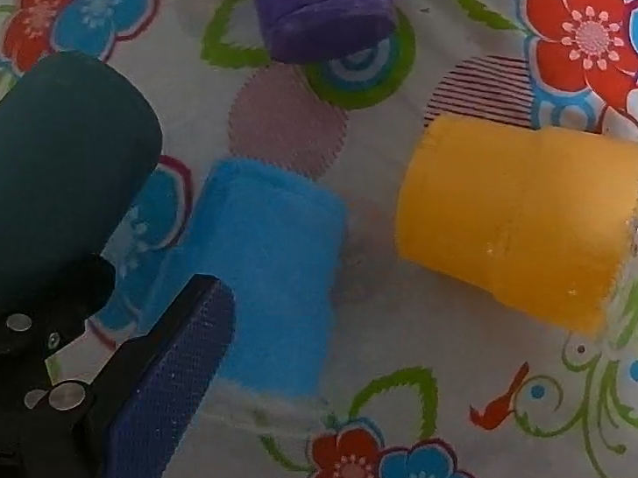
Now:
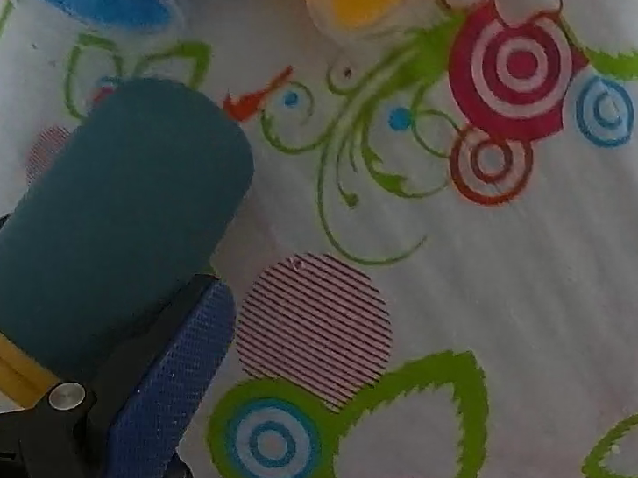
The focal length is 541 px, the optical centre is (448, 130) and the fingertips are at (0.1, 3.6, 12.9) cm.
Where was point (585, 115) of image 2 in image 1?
out of view
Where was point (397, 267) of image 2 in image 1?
out of view
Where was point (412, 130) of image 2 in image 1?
out of view
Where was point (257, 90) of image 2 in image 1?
[500, 395]
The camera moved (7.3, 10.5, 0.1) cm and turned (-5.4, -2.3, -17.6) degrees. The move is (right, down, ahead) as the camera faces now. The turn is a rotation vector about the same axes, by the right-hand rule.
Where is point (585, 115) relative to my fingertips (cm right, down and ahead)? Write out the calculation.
Same point in image 1: out of view, so can't triangulate
Depth by eye: about 20.1 cm
Right of the camera = (x - centre x) * depth / focal length = (585 - 448) * 20.1 / 541 = 5.1 cm
Down from the camera = (y - centre y) * depth / focal length = (115 - 130) * 20.1 / 541 = -0.6 cm
From the fingertips = (right, down, depth) - fingertips = (5.1, -0.6, 20.1) - (0.1, 3.6, 12.9) = (5.0, -4.2, 7.2) cm
Between the fingers? no
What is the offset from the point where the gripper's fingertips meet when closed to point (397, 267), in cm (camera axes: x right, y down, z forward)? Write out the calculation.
Same point in image 1: out of view, so can't triangulate
Depth by eye: about 19.2 cm
Right of the camera = (x - centre x) * depth / focal length = (397 - 448) * 19.2 / 541 = -1.8 cm
Down from the camera = (y - centre y) * depth / focal length = (267 - 130) * 19.2 / 541 = 4.9 cm
From the fingertips = (right, down, depth) - fingertips = (-1.8, 4.9, 19.2) - (0.1, 3.6, 12.9) = (-1.9, 1.3, 6.3) cm
Between the fingers? no
